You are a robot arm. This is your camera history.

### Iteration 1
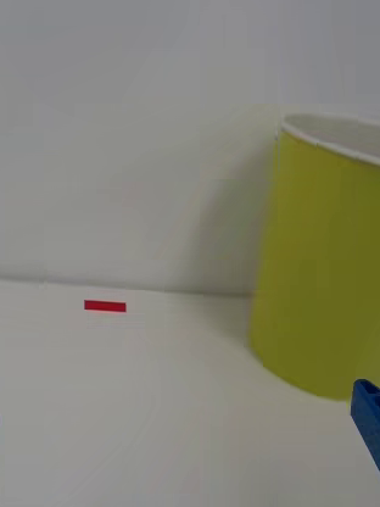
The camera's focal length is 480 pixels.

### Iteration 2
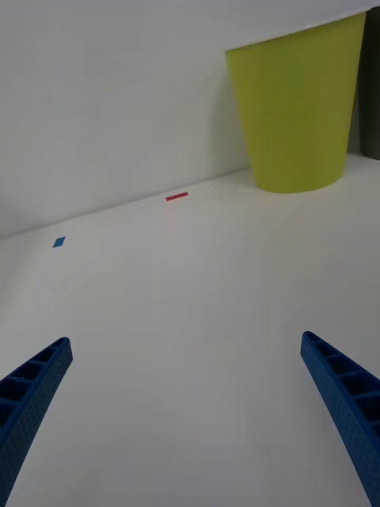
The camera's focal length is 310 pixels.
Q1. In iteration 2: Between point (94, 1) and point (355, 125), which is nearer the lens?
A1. Between point (355, 125) and point (94, 1), the lens is nearest to point (94, 1).

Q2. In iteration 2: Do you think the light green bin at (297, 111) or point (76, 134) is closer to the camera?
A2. Between the light green bin at (297, 111) and point (76, 134), the one that comes first in depth is the light green bin at (297, 111).

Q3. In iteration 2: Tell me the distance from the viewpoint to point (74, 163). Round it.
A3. The camera depth at point (74, 163) is 61 centimetres.

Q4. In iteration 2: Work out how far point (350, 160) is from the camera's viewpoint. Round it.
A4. Along the camera's viewing axis, point (350, 160) is 58 centimetres out.

